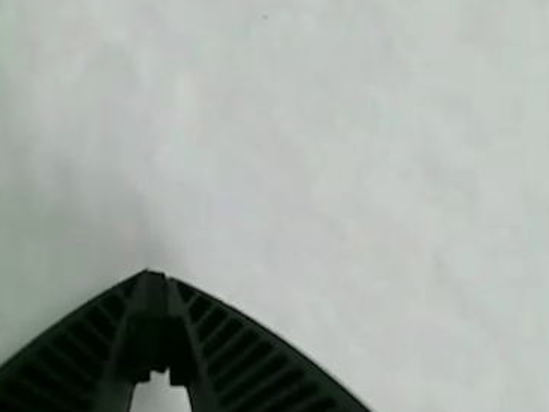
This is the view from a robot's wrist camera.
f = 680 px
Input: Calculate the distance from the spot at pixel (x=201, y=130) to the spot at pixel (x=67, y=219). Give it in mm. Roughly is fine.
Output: 34 millimetres
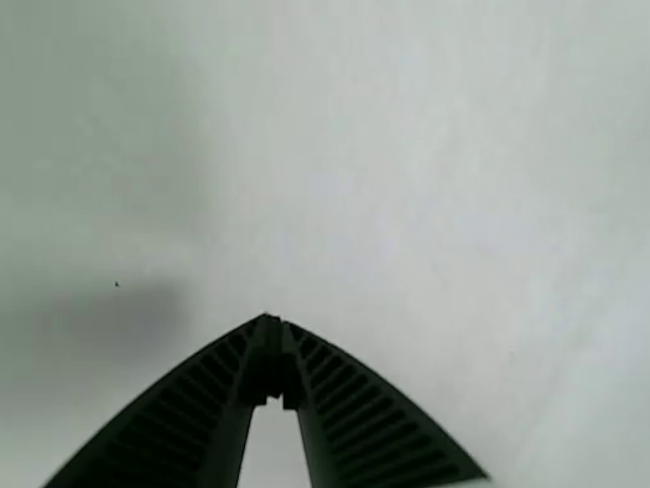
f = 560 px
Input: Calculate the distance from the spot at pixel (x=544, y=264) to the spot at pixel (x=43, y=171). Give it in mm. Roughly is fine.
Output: 132 millimetres
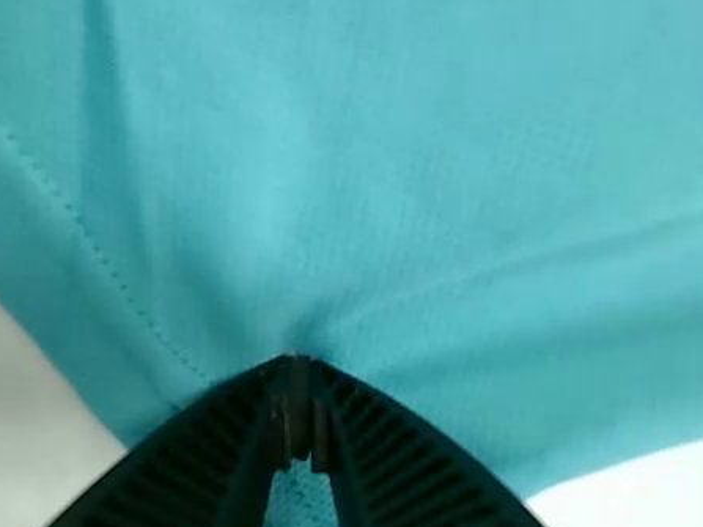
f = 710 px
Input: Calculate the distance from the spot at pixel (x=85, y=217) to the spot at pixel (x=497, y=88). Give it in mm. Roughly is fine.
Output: 74 millimetres
